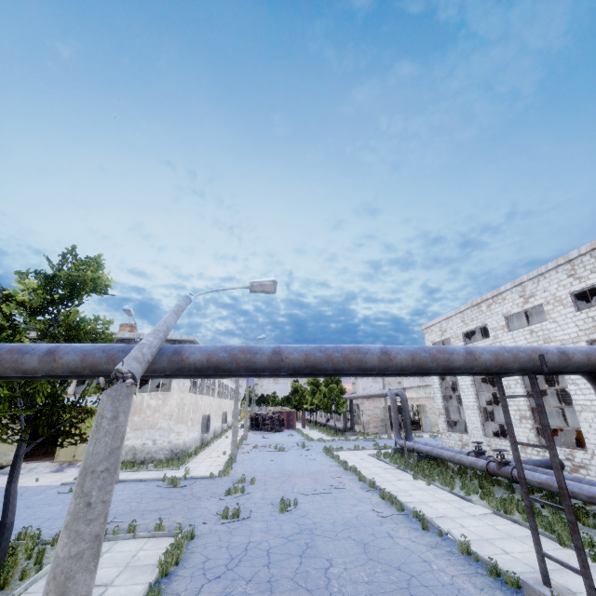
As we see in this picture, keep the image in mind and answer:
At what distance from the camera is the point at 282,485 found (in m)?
16.6

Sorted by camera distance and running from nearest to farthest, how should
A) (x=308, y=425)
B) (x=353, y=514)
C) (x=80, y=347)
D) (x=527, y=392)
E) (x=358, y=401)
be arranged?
(x=80, y=347) < (x=353, y=514) < (x=527, y=392) < (x=358, y=401) < (x=308, y=425)

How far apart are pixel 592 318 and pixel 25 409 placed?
2295 cm

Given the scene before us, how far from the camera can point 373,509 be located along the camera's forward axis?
12.3 m

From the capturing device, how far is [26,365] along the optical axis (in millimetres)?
5285

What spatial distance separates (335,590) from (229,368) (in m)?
6.27

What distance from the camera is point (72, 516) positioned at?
3408 mm

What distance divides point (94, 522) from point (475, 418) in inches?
996

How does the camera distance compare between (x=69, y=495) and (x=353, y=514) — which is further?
(x=69, y=495)

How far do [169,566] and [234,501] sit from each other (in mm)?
6284

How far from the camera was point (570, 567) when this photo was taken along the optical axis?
5.67m

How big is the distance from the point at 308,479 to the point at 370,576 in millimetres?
10984

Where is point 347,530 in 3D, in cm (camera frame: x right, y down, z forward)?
(177, 824, 1057)

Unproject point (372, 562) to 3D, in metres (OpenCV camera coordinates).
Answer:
(2.09, 7.46, 8.42)

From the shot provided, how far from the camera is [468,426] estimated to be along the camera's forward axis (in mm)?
22953

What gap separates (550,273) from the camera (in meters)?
16.7

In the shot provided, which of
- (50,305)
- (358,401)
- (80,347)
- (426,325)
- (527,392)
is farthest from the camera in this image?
(358,401)

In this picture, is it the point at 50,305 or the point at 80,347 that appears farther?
the point at 50,305

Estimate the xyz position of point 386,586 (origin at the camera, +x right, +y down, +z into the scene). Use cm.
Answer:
(218, 706, 730)

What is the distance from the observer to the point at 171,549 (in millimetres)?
8648

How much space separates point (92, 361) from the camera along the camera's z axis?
213 inches

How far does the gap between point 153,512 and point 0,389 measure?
28.1ft

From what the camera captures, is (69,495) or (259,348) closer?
(259,348)
